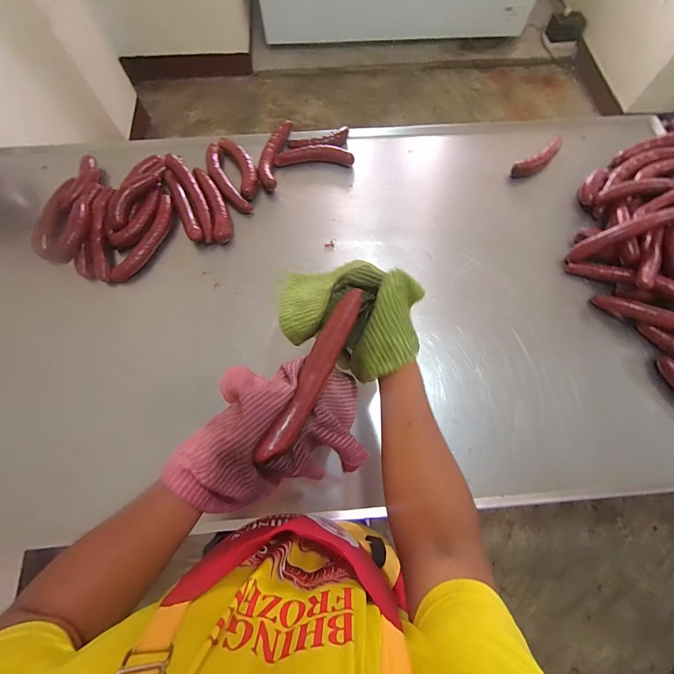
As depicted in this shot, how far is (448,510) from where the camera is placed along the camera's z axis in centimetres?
39.4

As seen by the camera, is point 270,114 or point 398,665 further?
point 270,114

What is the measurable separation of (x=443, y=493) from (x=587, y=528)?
1579 mm

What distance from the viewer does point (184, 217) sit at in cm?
87.4

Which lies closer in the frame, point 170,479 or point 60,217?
point 170,479

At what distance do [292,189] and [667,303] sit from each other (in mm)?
1037

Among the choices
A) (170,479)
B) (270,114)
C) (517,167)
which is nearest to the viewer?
(170,479)

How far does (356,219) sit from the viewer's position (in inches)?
36.43

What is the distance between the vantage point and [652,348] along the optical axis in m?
0.786

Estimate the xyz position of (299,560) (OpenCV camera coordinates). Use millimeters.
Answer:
(-43, 258, 370)

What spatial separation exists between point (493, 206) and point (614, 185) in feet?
1.098

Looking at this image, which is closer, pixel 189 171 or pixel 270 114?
pixel 189 171

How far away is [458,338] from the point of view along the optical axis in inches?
32.56

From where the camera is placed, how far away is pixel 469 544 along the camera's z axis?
1.237ft

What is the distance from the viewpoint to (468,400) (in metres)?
0.742

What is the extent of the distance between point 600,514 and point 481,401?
1305 mm

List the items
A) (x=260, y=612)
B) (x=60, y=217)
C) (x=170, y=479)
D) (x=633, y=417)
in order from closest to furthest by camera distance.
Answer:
(x=260, y=612) → (x=170, y=479) → (x=633, y=417) → (x=60, y=217)

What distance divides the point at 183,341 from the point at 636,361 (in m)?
1.331

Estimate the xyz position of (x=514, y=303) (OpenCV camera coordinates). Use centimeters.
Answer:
(48.2, -9.2, 87.0)

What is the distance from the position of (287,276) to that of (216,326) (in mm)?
715

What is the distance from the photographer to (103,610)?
1.167ft

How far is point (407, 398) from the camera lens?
0.455 meters

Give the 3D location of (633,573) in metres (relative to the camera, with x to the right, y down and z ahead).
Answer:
(1.320, 1.052, 1.428)
